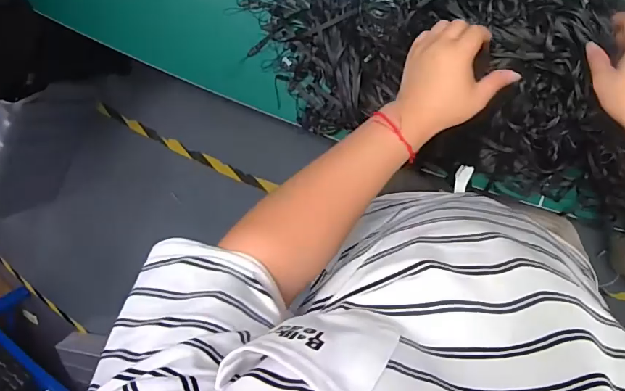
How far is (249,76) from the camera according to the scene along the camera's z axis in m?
0.70

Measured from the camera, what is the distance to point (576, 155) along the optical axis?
0.53 meters

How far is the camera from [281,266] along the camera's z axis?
0.42 metres

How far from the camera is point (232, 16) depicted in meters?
0.69

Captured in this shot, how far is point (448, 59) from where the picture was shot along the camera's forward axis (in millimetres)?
421

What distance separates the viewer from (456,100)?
43.2 cm
